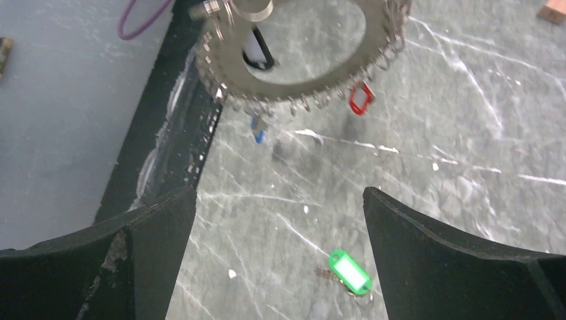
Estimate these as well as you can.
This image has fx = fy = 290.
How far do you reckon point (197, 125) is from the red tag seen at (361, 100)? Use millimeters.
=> 203 millimeters
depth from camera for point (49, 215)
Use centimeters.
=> 37.3 centimeters
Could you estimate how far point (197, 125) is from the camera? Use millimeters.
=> 366 millimeters
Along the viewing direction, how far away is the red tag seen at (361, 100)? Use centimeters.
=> 33.4 centimeters
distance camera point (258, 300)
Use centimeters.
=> 30.2 centimeters
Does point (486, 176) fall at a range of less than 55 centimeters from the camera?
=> Yes
